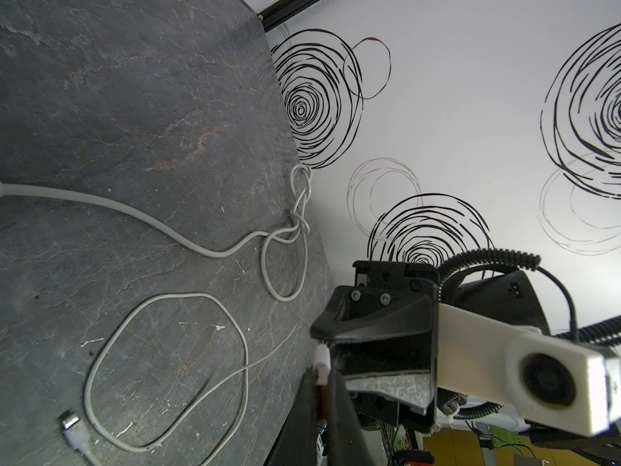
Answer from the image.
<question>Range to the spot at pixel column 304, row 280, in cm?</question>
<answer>56.1</answer>
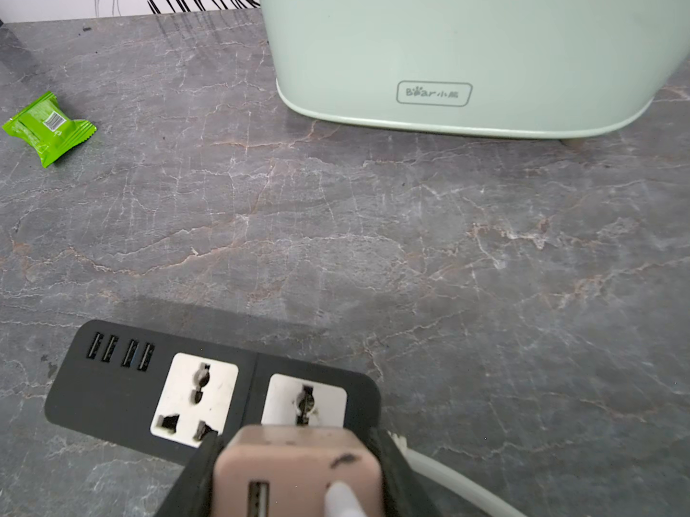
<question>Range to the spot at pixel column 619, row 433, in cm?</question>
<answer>15.6</answer>
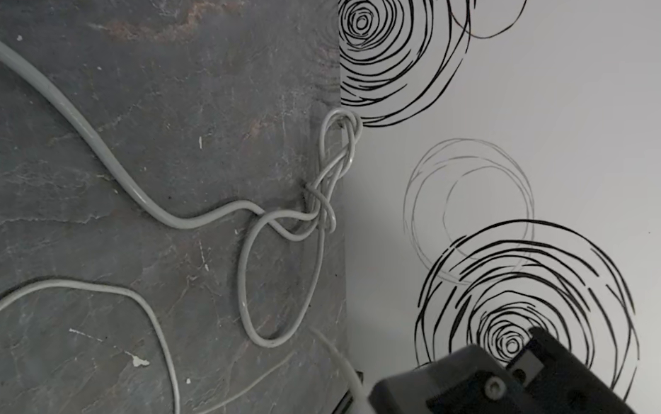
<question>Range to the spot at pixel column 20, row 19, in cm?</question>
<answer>24.0</answer>
